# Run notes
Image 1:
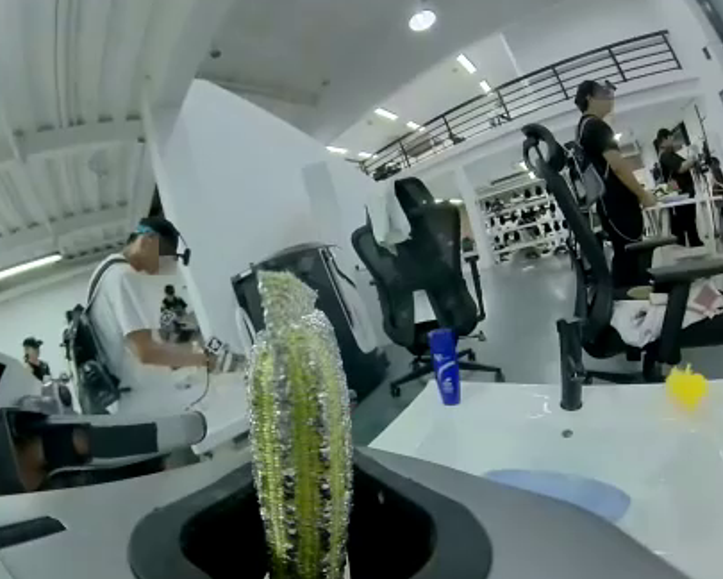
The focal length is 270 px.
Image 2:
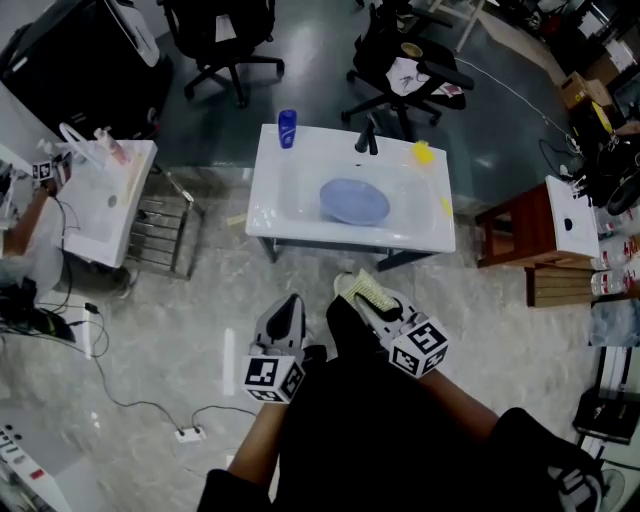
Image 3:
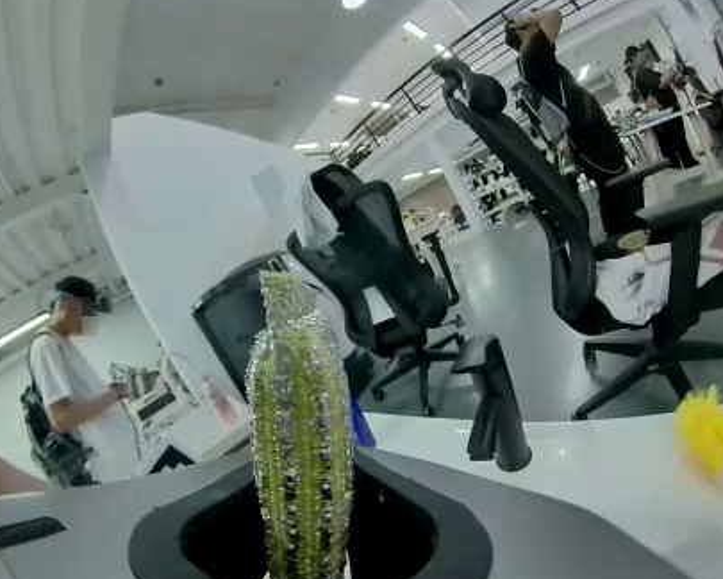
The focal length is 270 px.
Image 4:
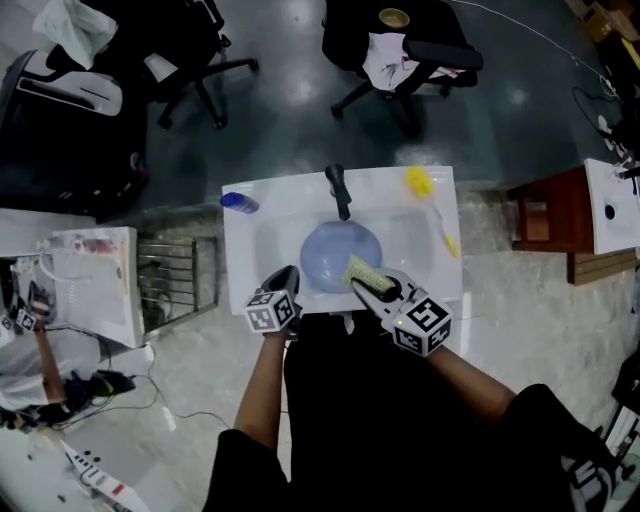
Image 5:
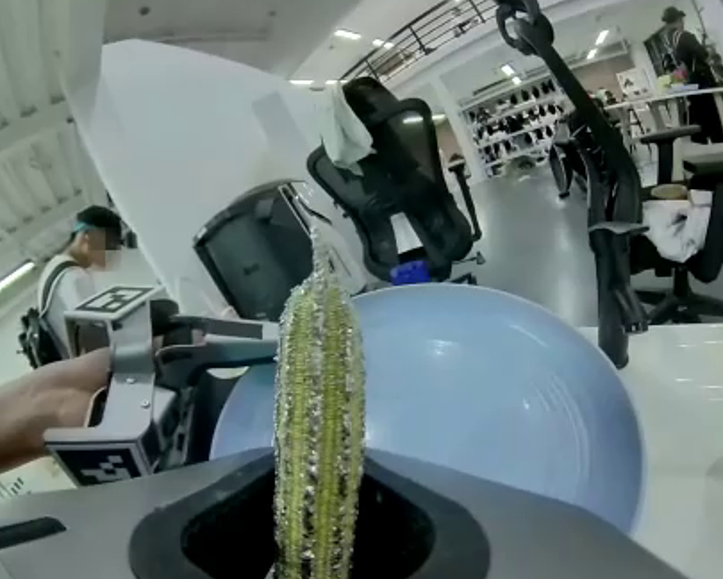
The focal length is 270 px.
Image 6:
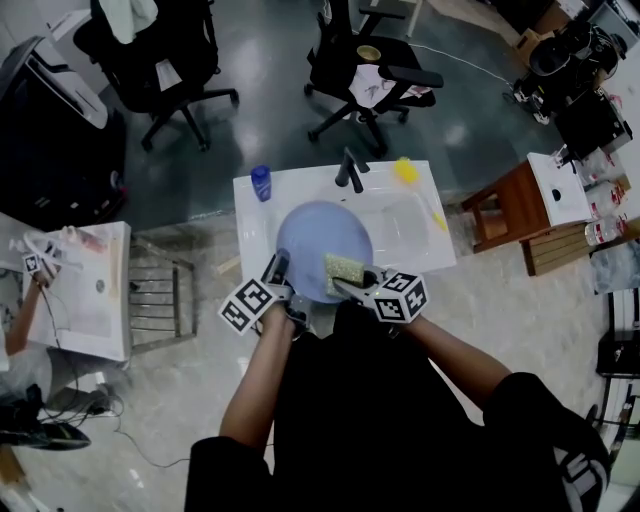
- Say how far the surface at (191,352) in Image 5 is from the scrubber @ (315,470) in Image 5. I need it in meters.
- 0.14 m
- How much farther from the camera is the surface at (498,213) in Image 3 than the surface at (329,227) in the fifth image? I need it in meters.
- 3.50 m
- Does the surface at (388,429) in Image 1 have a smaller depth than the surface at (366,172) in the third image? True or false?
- true
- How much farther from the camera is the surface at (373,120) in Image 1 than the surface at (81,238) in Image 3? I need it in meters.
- 4.14 m
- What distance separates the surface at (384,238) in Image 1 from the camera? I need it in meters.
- 1.14 m
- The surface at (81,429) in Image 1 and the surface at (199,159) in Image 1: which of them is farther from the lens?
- the surface at (199,159) in Image 1
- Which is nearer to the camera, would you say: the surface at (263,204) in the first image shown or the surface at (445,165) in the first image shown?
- the surface at (263,204) in the first image shown
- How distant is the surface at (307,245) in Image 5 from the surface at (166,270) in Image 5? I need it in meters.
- 0.83 m
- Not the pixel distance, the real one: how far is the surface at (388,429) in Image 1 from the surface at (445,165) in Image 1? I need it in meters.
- 6.27 m
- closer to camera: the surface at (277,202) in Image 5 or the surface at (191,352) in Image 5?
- the surface at (191,352) in Image 5
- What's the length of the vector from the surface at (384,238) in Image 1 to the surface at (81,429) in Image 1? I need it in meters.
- 1.12 m
